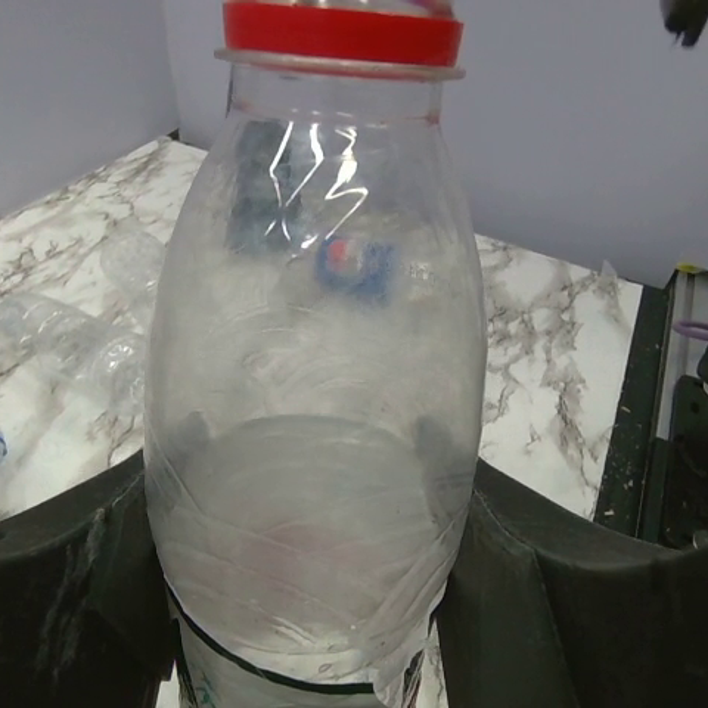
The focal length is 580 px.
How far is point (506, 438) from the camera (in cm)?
48.9
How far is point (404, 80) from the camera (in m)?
0.070
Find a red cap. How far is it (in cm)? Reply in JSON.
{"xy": [325, 33], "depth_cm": 6.7}
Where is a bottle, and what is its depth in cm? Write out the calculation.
Position in the image: (75, 347)
Opposite edges: (58, 377), (85, 315)
Size in pixels = sqrt((85 - 58)^2 + (377 - 315)^2) = 68 px
Real size ≈ 5.9 cm
Distance from the camera = focal length * real size / size in pixels = 580 * 5.9 / 68 = 50.3 cm
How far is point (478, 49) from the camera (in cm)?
64.1
